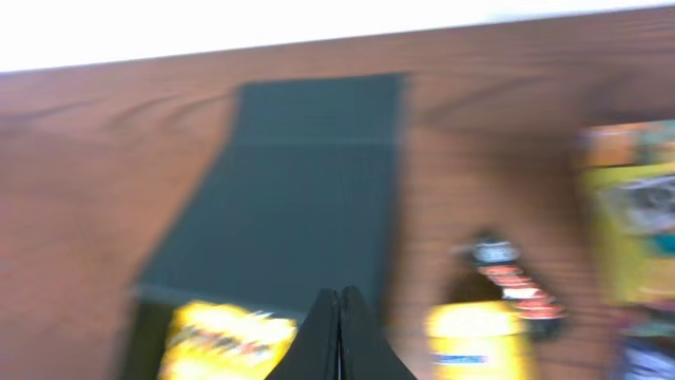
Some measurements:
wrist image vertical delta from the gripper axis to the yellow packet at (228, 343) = down: 17.6 cm
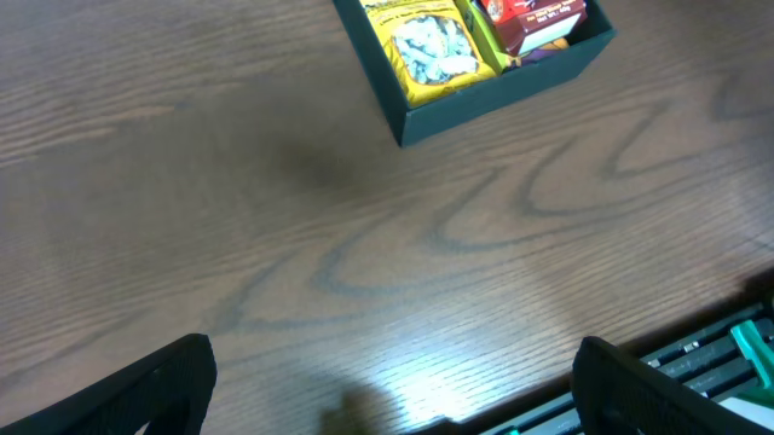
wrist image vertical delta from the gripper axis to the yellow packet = up: 3.9 cm
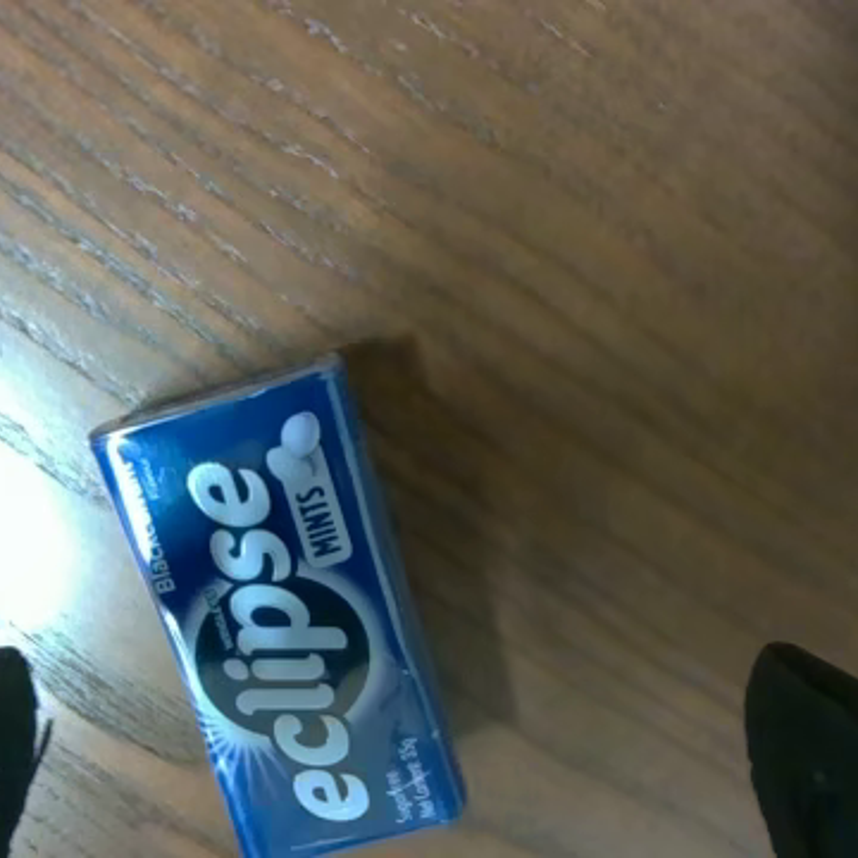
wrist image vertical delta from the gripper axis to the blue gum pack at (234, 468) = up: 1.9 cm
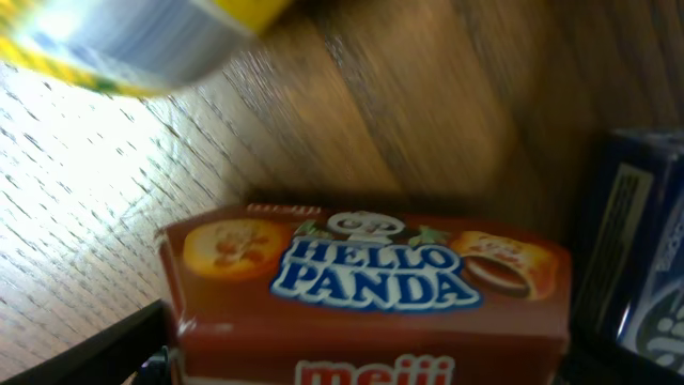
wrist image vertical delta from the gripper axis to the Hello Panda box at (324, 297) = up: 3.2 cm
